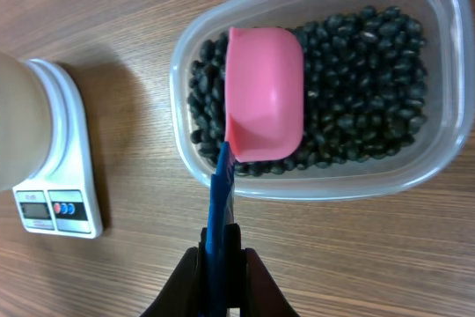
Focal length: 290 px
Of the left or right border of the picture, which does the white scale at 54,195 sit nearer to?
Options: left | right

left

With pixel x increasing to the right, is the white scale at 54,195's x-coordinate minus the image centre's x positive or negative?
Options: negative | positive

negative

